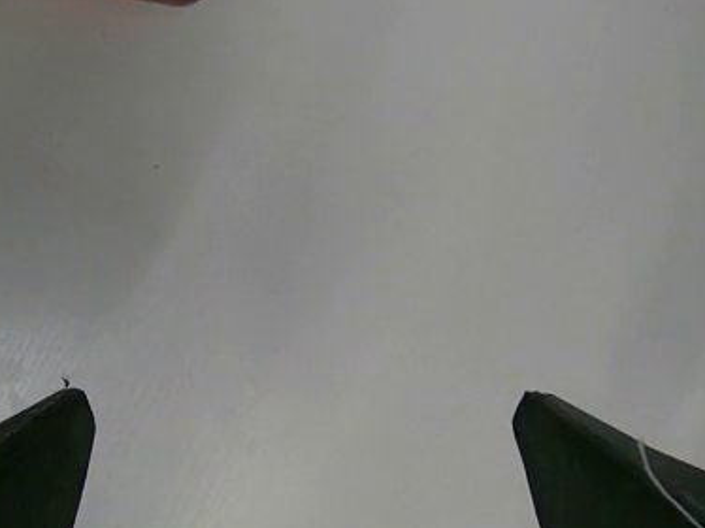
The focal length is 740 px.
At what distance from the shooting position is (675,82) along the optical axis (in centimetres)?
40.2

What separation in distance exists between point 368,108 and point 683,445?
323 mm

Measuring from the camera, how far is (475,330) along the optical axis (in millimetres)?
344

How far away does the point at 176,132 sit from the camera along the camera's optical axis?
24.8cm

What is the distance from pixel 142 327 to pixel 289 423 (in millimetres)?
76

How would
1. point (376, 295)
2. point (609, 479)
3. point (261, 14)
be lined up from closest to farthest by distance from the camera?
point (609, 479), point (261, 14), point (376, 295)

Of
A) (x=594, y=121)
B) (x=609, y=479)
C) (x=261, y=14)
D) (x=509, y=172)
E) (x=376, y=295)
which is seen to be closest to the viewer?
(x=609, y=479)

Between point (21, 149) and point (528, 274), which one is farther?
point (528, 274)

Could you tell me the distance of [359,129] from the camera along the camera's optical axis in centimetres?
29.0

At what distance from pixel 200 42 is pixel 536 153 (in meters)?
0.170

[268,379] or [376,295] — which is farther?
[376,295]

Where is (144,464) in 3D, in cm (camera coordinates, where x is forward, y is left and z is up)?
(25.7, 7.5, -7.2)

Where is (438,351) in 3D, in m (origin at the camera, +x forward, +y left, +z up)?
(0.332, -0.038, -0.040)

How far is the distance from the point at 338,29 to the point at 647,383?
0.283 meters

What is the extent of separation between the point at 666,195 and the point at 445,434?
0.614ft

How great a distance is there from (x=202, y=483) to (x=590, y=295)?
0.741ft

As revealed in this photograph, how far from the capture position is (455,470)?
35.0cm

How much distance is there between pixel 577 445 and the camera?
119 millimetres

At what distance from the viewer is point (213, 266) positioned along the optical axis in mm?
263

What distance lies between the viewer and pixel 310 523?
1.000 ft

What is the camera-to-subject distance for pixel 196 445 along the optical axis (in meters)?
0.268

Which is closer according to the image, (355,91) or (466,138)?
(355,91)

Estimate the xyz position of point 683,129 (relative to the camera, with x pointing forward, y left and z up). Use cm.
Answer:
(41.2, -17.9, 7.3)
